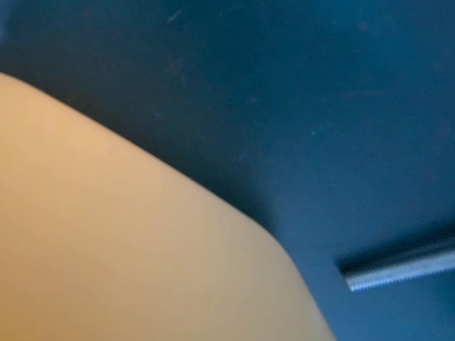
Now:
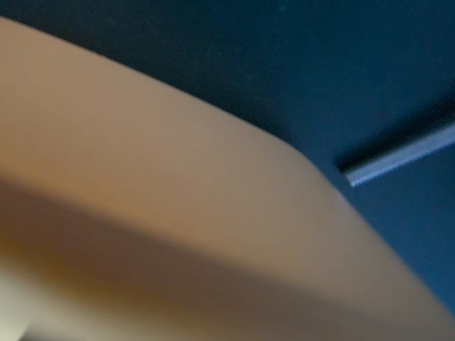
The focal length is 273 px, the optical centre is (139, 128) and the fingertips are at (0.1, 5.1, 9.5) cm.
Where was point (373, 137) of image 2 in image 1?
[374, 249]
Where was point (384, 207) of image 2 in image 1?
[384, 314]
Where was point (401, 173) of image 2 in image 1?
[398, 286]
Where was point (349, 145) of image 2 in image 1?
[350, 250]
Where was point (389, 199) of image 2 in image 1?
[388, 307]
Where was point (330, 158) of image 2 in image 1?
[331, 259]
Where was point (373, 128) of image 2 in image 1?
[375, 242]
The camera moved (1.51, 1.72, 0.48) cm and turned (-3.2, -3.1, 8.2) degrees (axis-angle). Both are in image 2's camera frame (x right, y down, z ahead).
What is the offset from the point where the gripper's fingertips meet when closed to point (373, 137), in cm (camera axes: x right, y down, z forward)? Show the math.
Same point in image 1: (374, 249)
Lens distortion: small, but non-square pixels can throw off triangulation
Depth by eye ~ 7.8 cm
Right of the camera = (x - centre x) * depth / focal length = (373 - 139) * 7.8 / 273 = 6.7 cm
Down from the camera = (y - centre y) * depth / focal length = (137 - 128) * 7.8 / 273 = 0.3 cm
From the fingertips = (right, down, depth) - fingertips = (6.7, 0.3, 7.8) - (0.1, 5.1, 9.5) = (6.6, -4.8, -1.7) cm
Between the fingers? no
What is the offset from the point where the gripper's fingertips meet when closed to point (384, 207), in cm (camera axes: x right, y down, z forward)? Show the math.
Same point in image 1: (384, 314)
Lens distortion: small, but non-square pixels can throw off triangulation
Depth by eye ~ 8.7 cm
Right of the camera = (x - centre x) * depth / focal length = (384 - 139) * 8.7 / 273 = 7.8 cm
Down from the camera = (y - centre y) * depth / focal length = (207 - 128) * 8.7 / 273 = 2.5 cm
From the fingertips = (right, down, depth) - fingertips = (7.8, 2.5, 8.7) - (0.1, 5.1, 9.5) = (7.7, -2.6, -0.8) cm
Between the fingers? no
